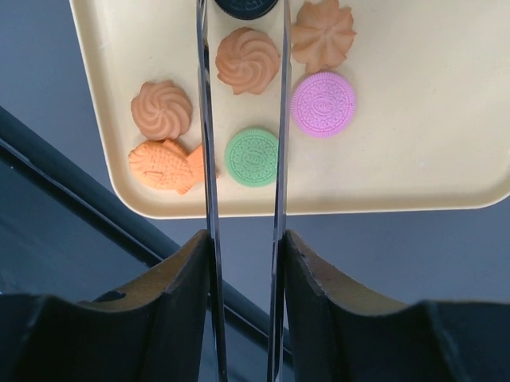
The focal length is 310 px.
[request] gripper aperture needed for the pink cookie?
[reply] Approximately 4.3 centimeters
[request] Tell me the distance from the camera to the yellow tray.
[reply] Approximately 22.8 centimeters
